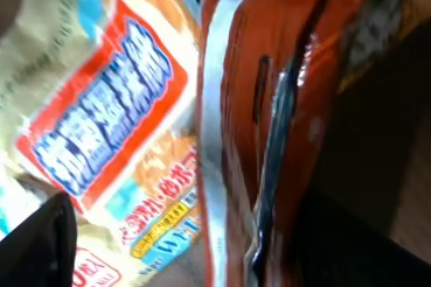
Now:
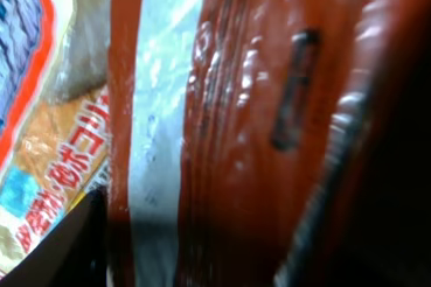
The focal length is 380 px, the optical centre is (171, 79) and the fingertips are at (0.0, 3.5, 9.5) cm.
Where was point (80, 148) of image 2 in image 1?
[187, 167]
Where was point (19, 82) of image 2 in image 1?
[138, 119]
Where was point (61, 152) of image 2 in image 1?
[173, 170]
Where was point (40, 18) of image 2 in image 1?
[166, 78]
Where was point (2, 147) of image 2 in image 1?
[117, 166]
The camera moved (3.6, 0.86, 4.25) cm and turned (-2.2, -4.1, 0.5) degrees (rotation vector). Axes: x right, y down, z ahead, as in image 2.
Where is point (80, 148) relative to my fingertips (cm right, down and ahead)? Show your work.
In image 1: (187, 167)
Lens distortion: small
With the camera's turn undone = (187, 167) rotated by (2.2, 4.1, -0.5) degrees = (215, 152)
Shift in x = 215 - 80 = 135 px
Pixels from centre = 215 - 171 = 44 px
Depth = (focal length * move right - pixels from centre * move ahead) / shift = (380 * 3.6 - 44 * 4.25) / 135 = (1368 - 187) / 135 = 1181 / 135 = 8.7 cm
Right of the camera = (x - centre x) * depth / focal length = (80 - 171) * 8.7 / 380 = -2.1 cm
Down from the camera = (y - centre y) * depth / focal length = (148 - 79) * 8.7 / 380 = 1.6 cm
Offset = (right, down, depth) - fingertips = (-2.1, 1.6, 8.7) - (0.0, 3.5, 9.5) = (-2.1, -1.9, -0.8) cm
Between the fingers? no
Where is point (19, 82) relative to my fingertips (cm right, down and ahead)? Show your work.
In image 1: (138, 119)
Lens distortion: small
With the camera's turn undone = (138, 119) rotated by (2.2, 4.1, -0.5) degrees = (166, 104)
Shift in x = 166 - 19 = 147 px
Pixels from centre = 166 - 171 = -5 px
Depth = (focal length * move right - pixels from centre * move ahead) / shift = (380 * 3.6 - (-5) * 4.25) / 147 = (1368 - (-21.25)) / 147 = 1389.25 / 147 = 9.5 cm
Right of the camera = (x - centre x) * depth / focal length = (19 - 171) * 9.5 / 380 = -3.8 cm
Down from the camera = (y - centre y) * depth / focal length = (82 - 79) * 9.5 / 380 = 0.1 cm
Offset = (right, down, depth) - fingertips = (-3.8, 0.1, 9.5) - (0.0, 3.5, 9.5) = (-3.8, -3.4, 0.0) cm
Between the fingers? no
